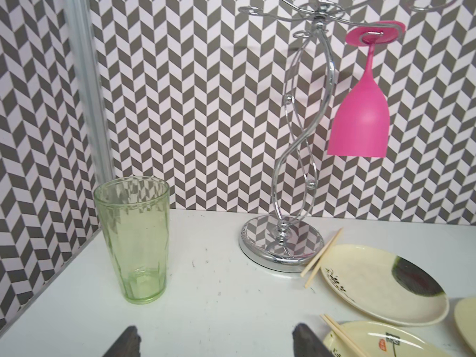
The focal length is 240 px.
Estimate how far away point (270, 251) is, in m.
0.40
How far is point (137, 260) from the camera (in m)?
0.29
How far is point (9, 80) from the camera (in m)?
0.31
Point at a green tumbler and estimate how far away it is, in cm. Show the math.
Pixel: (140, 221)
Edge pixels: (105, 240), (168, 240)
Size in the image = 168 − 105 = 63 px
Actual size ≈ 7.5 cm
Distance = focal length × actual size ÷ size in the image = 240 × 7.5 ÷ 63 = 28.6 cm
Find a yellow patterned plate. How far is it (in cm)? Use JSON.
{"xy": [374, 279], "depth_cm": 36.2}
